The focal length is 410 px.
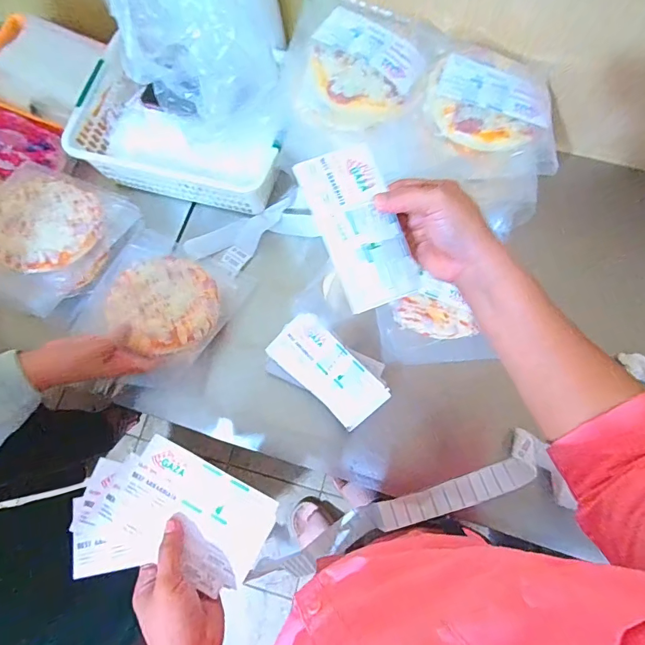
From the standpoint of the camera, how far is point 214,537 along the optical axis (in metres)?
0.383

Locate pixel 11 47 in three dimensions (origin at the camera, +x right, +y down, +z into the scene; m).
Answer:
(-0.532, -0.469, 0.692)

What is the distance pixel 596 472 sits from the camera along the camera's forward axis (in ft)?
1.004

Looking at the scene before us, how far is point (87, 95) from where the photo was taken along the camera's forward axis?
61.7 cm

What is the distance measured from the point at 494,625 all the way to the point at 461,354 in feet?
1.284

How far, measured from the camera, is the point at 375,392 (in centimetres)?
53.7

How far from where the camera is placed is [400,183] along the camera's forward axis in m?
0.348

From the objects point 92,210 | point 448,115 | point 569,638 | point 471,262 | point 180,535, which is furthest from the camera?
point 92,210

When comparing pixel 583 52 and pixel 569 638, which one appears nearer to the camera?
pixel 569 638

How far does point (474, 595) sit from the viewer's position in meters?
0.238

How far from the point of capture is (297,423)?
58.2 cm

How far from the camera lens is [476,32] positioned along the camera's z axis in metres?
0.533

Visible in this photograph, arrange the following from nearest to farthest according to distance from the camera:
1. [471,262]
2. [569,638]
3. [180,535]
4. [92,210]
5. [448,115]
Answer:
[569,638]
[471,262]
[180,535]
[448,115]
[92,210]

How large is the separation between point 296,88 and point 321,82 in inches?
1.42

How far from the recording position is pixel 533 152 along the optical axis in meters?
0.503

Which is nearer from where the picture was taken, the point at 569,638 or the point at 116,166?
the point at 569,638

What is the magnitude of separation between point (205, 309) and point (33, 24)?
62.1 cm

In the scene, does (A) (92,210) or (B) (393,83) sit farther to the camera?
(A) (92,210)

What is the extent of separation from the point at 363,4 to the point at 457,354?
48.7cm

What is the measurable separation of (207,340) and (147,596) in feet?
1.001

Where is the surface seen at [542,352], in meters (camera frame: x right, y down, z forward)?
(0.176, 0.024, 0.325)

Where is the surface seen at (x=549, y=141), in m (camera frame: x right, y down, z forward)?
(0.274, -0.218, 0.488)

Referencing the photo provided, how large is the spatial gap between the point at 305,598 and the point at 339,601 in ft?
0.118
